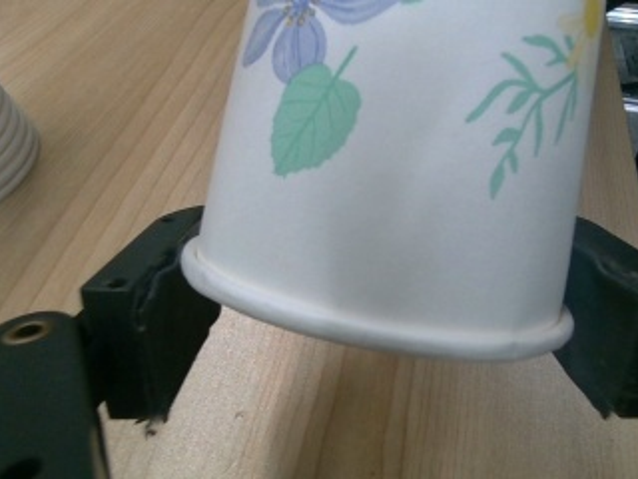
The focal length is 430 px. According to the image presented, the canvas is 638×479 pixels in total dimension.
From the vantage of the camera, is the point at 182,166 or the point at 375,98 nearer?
the point at 375,98

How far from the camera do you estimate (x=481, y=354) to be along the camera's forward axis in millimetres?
62

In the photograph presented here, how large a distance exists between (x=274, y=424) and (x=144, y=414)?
0.063 meters

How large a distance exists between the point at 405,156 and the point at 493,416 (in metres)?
0.105

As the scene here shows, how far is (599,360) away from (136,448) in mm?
125

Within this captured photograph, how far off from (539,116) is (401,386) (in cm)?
10.0

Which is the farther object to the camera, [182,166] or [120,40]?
[120,40]

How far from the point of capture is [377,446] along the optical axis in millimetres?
128

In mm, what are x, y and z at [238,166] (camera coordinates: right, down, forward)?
(-13, -12, 70)

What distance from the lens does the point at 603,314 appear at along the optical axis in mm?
75

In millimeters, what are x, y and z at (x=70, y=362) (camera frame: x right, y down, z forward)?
(-35, 17, 63)

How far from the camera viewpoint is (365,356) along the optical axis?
0.142 meters

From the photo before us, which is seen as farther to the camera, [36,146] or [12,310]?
[36,146]

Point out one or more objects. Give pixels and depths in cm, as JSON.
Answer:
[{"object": "cup", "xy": [399, 180], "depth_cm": 6.1}]

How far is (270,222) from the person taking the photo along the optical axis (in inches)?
2.59

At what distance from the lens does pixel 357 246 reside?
0.205 feet

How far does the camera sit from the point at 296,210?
0.064 m

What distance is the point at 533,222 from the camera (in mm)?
63
